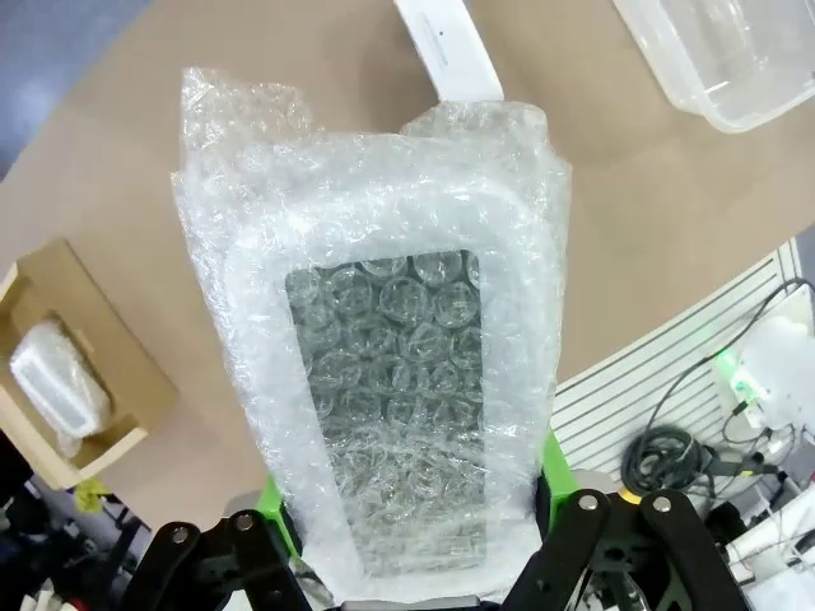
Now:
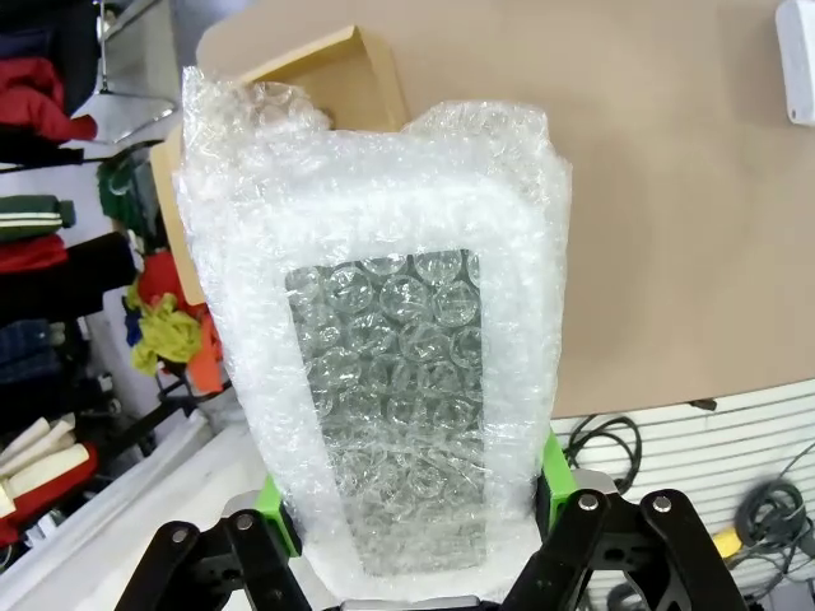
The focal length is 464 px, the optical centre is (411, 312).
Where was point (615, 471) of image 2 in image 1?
hidden
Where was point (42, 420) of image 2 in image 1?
[27, 598]
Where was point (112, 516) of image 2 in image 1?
out of view
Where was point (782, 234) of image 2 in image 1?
hidden
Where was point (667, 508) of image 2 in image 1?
on the gripper
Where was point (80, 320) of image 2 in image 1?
[27, 483]
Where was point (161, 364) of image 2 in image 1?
[103, 499]
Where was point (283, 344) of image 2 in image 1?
moved
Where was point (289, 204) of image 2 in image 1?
moved
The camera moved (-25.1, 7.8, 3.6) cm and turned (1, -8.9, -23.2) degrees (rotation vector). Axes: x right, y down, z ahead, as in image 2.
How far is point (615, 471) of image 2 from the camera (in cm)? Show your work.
Match in image 1: hidden, so can't triangulate
Depth ≈ 68.0 cm
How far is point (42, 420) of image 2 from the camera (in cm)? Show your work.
Match in image 1: (27, 598)
Lens distortion: too large to triangulate
Depth ≈ 101.1 cm
